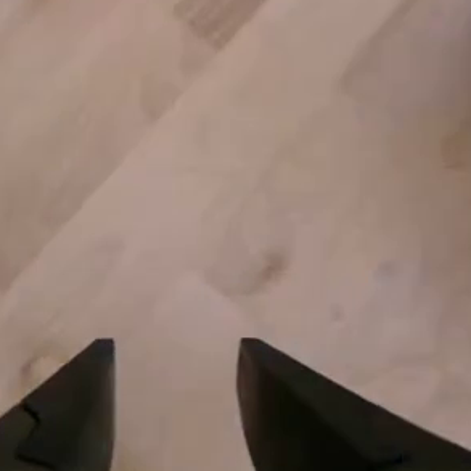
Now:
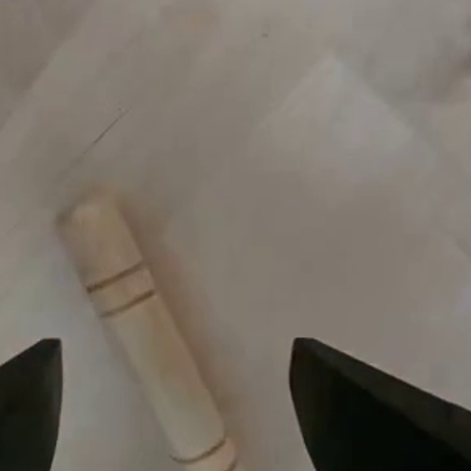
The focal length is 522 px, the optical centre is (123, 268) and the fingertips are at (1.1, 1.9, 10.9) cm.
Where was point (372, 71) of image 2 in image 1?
[212, 279]
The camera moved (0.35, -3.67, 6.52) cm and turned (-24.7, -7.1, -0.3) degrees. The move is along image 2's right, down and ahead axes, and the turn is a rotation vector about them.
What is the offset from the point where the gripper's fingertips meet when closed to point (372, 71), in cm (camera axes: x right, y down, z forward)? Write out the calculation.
Same point in image 1: (212, 279)
Lens distortion: small
Corrected for the turn = (212, 279) rotated by (24.7, 7.1, 0.3) degrees = (293, 38)
Disparity in x = 293 - 372 = -79 px
Pixels from centre = 293 - 123 = 170 px
Depth = (focal length × move right - pixels from centre × move ahead) / disparity = (522 × 0.35 - 170 × 6.52) / (-79) = (182.7 - 1108.4) / (-79) = -925.7 / (-79) = 11.7 cm
Right of the camera = (x - centre x) × depth / focal length = (372 - 123) × 11.7 / 522 = 5.6 cm
Down from the camera = (y - centre y) × depth / focal length = (71 - 268) × 11.7 / 522 = -4.4 cm
Offset = (right, down, depth) - fingertips = (5.6, -4.4, 11.7) - (1.1, 1.9, 10.9) = (4.5, -6.3, 0.8) cm
If I closed now, would that point be between the fingertips? no
